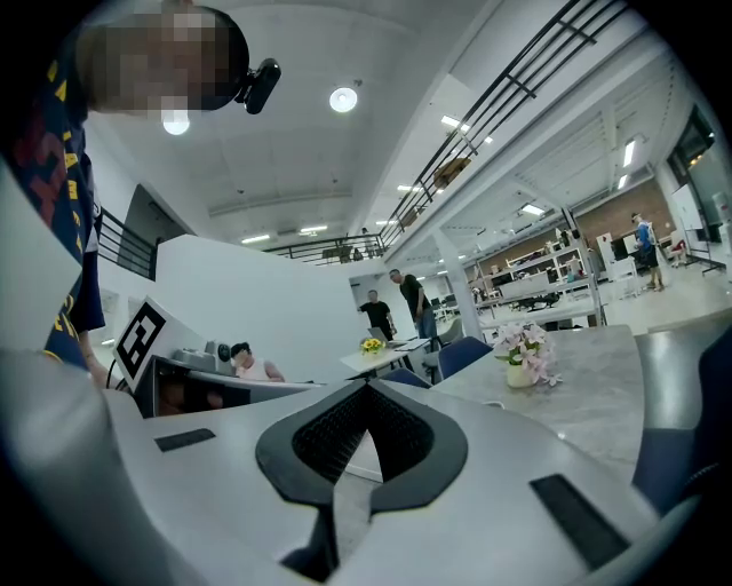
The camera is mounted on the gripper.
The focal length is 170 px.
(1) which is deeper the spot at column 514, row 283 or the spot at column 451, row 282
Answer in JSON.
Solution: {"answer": "spot at column 451, row 282"}
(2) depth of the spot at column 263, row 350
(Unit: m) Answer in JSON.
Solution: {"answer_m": 2.16}
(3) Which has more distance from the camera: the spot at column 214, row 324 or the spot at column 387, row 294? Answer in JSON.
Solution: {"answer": "spot at column 387, row 294"}
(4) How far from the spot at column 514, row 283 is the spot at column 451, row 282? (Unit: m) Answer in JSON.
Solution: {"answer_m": 1.14}
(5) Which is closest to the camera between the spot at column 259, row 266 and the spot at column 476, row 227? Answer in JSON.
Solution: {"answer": "spot at column 259, row 266"}
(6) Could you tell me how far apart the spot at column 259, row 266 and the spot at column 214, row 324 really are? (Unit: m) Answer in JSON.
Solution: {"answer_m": 1.12}
